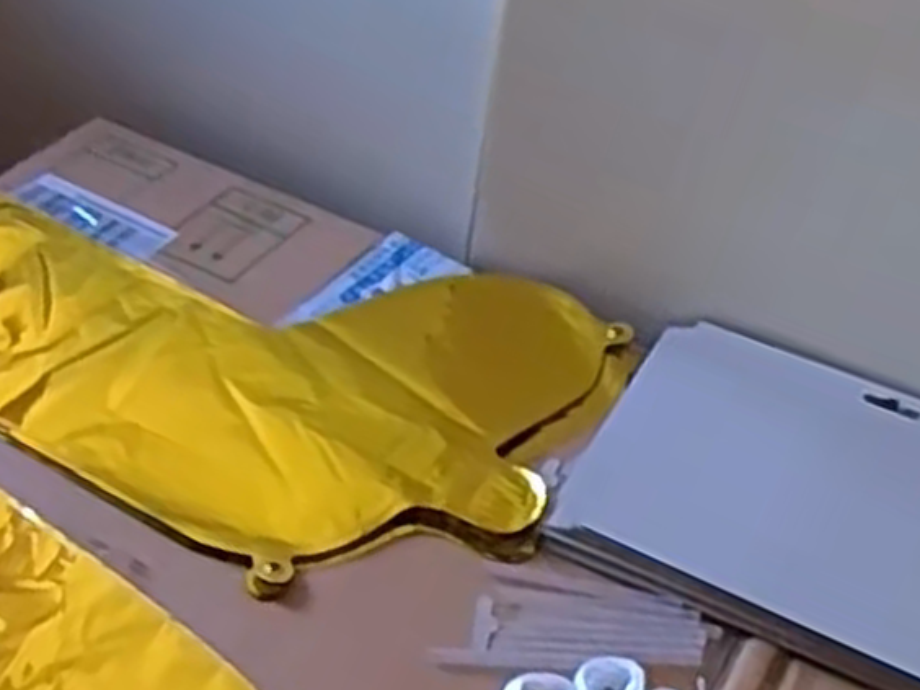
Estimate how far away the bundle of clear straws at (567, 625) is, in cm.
49.6
